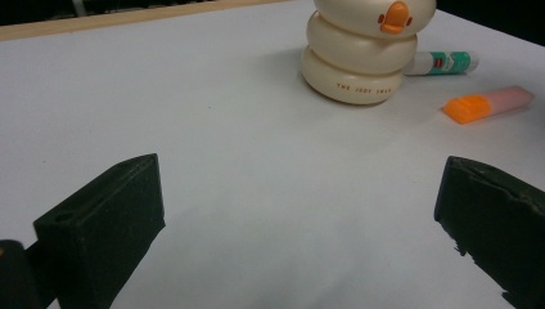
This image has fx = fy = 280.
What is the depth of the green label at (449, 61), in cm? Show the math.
Physical size ≈ 2.4 cm
Edges: (449, 53), (449, 74)
Size in the image = 74 − 53 = 21 px
Depth = focal length × physical size / size in the image = 280 × 2.4 / 21 = 32.0 cm
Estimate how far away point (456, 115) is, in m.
0.268
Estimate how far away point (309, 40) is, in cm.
25.6
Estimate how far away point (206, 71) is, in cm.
28.6
